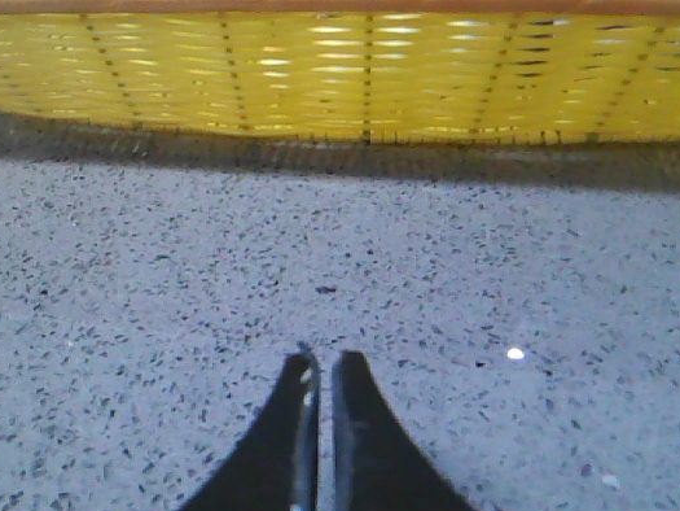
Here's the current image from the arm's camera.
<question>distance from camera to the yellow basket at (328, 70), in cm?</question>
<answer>About 20.9 centimetres</answer>
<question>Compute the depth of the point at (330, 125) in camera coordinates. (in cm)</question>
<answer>About 23.9 centimetres</answer>
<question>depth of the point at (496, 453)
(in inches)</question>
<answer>About 6.1 inches</answer>
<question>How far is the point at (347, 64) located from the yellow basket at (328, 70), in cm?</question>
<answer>About 0.7 centimetres</answer>
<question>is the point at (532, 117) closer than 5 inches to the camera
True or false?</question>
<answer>False</answer>
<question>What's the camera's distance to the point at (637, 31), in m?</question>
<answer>About 0.184 metres</answer>
